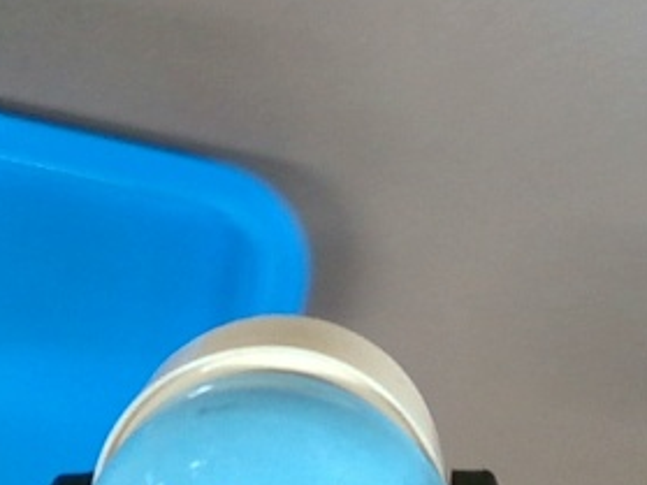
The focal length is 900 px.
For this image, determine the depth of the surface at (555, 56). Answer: Close to 302 mm.
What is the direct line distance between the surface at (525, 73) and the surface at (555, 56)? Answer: 11 mm or so.
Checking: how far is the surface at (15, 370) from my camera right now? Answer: Its depth is about 342 mm.
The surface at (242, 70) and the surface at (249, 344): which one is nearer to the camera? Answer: Going with the surface at (249, 344).
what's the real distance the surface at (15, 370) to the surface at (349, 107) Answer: They're about 160 mm apart.
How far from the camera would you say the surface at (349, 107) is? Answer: Approximately 310 mm.
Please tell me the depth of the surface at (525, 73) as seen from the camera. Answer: It's roughly 304 mm from the lens.
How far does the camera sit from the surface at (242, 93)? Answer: About 310 mm.
